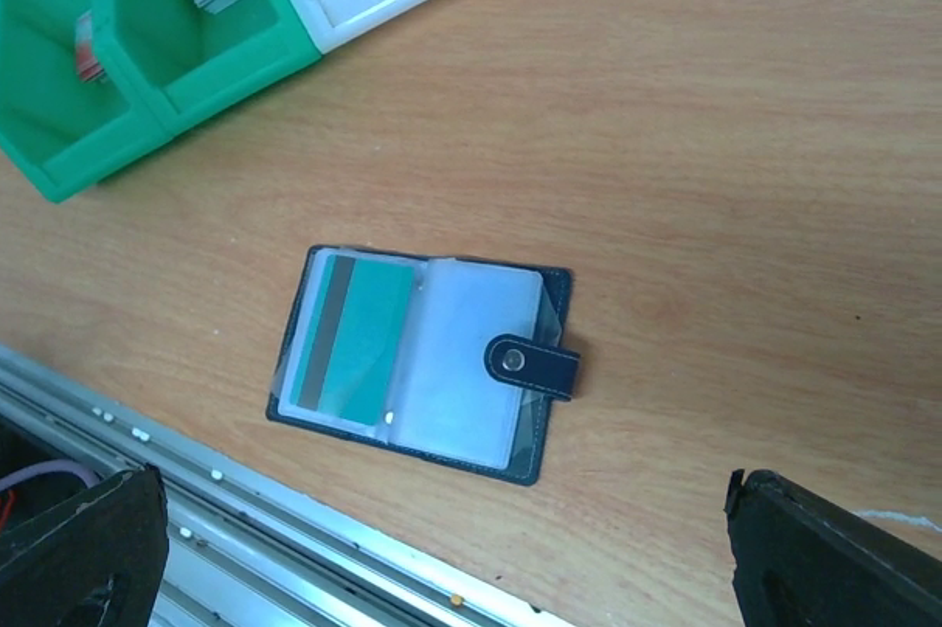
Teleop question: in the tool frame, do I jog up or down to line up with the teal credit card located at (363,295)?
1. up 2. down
2

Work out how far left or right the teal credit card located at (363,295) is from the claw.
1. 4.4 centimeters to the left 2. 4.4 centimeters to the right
1

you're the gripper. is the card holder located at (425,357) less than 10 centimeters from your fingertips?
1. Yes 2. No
2

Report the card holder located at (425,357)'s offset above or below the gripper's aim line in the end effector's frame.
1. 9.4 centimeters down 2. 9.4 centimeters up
1

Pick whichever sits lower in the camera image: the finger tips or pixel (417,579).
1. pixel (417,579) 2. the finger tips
1

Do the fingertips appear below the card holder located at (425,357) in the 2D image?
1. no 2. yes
2

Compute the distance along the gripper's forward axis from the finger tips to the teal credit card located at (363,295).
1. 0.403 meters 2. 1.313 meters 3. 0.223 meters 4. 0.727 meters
3

